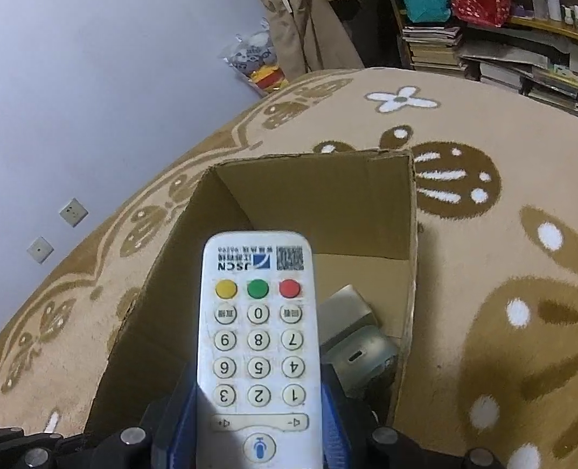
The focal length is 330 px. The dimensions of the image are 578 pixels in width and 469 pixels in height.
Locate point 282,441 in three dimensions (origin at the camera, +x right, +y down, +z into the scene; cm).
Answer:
(-0.1, 6.3, 8.7)

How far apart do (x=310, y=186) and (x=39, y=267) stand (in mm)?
1297

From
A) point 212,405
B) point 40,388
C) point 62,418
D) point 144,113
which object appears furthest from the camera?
point 144,113

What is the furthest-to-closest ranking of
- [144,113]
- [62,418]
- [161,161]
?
[161,161] → [144,113] → [62,418]

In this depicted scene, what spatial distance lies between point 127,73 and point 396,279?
1.204 metres

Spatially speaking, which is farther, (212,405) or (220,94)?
(220,94)

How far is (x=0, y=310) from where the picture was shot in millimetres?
960

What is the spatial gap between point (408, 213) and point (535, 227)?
133 mm

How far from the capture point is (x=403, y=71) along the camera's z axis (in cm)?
52.0

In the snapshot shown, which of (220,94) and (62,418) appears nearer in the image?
(62,418)

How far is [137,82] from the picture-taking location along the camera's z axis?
3.468 ft

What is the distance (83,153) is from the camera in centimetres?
103.5

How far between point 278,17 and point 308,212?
1111 millimetres

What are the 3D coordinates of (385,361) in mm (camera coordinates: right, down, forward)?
(54, 67, 165)

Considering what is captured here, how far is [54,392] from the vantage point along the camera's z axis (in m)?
0.281

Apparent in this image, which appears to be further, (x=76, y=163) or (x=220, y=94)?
(x=220, y=94)

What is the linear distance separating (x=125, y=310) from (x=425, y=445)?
0.320 metres

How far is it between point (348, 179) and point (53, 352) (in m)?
0.399

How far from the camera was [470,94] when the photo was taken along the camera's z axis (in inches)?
15.70

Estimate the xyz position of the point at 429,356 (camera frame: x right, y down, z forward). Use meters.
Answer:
(0.098, 0.079, 0.203)

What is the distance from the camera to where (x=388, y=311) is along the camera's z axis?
233 mm

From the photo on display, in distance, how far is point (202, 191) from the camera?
22.5 centimetres

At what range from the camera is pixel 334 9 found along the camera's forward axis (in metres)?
1.004
